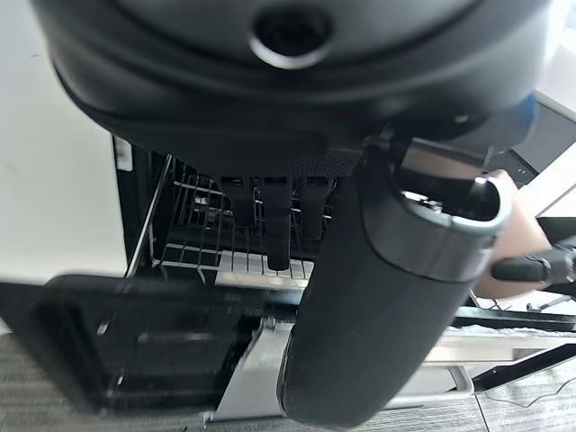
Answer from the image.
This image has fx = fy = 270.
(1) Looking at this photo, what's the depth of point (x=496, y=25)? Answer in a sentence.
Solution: Relative to the camera, point (x=496, y=25) sits at a depth of 4.0 cm.
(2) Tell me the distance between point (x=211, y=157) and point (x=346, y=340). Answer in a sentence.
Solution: Measured point to point, point (x=211, y=157) and point (x=346, y=340) are 6.0 cm apart.
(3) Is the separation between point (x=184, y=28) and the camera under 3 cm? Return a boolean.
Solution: false
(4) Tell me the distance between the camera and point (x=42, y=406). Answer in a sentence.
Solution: Point (x=42, y=406) has a depth from the camera of 50.0 cm.
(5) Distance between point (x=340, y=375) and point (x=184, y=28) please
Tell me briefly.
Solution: Straight-line distance, point (x=340, y=375) to point (x=184, y=28): 8.8 cm.
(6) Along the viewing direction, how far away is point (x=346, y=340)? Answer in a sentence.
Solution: Judging by eye, point (x=346, y=340) is 7.3 cm from the camera.
